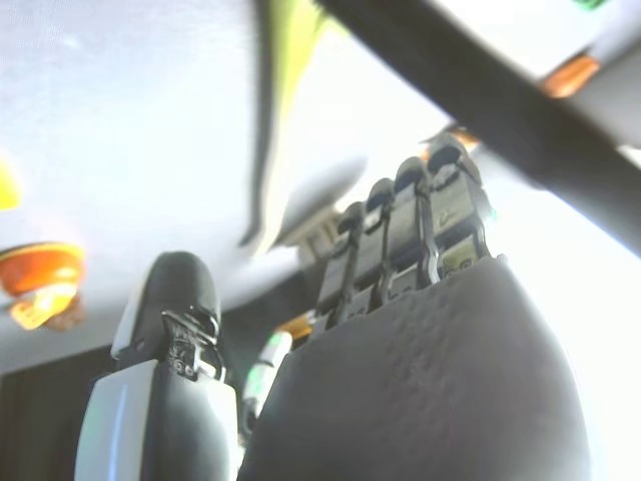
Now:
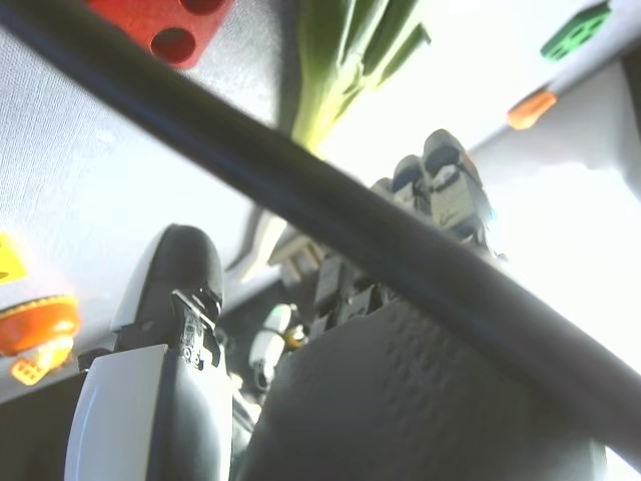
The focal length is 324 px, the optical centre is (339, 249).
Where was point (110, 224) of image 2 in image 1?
[98, 162]
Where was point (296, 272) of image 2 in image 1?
[313, 255]
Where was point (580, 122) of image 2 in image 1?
[627, 97]
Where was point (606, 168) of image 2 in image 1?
out of view
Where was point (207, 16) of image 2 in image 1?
out of view
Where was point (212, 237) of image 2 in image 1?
[215, 198]
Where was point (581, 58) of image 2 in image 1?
[626, 16]
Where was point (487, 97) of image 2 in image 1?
[513, 55]
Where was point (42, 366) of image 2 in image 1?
[43, 309]
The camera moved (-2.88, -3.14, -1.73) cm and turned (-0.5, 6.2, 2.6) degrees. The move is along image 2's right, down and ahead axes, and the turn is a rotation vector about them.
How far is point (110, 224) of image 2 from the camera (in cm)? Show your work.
Same point in image 1: (98, 162)
Lens distortion: small
Corrected for the turn = (98, 162) rotated by (0.5, -6.2, -2.6) degrees = (34, 163)
Parallax in x = 34 - 110 = -76 px
Pixels from centre = 34 - 339 = -305 px
Depth = (focal length * move right - pixels from centre * move ahead) / parallax = (324 * (-2.88) - (-305) * (-1.73)) / (-76) = (-933.12 - 527.65) / (-76) = -1460.77 / (-76) = 19.2 cm
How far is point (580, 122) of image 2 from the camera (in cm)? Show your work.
Same point in image 1: (627, 97)
Lens distortion: too large to triangulate
Depth: about 44.2 cm
